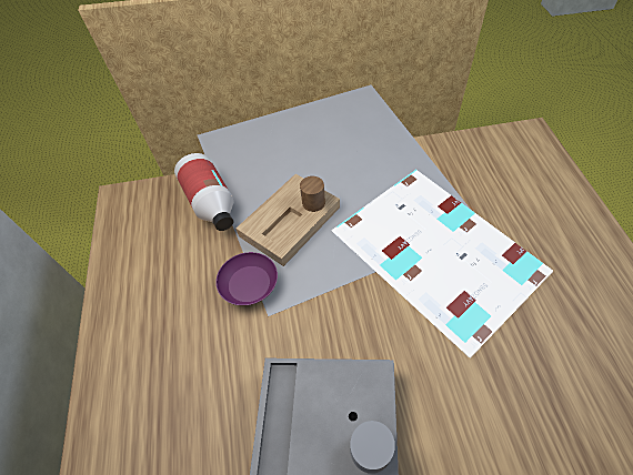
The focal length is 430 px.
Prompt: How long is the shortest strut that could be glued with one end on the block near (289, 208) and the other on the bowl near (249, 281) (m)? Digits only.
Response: 0.010

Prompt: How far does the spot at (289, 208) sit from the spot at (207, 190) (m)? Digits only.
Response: 0.133

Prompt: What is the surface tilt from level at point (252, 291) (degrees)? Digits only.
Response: 0

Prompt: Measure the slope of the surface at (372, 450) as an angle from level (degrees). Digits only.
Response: 0

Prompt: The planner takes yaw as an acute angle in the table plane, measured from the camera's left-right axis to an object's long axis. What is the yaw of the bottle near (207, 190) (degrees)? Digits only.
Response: 61

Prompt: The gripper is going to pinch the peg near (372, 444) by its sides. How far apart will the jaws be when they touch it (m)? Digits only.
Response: 0.048

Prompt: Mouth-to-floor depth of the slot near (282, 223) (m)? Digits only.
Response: 0.012

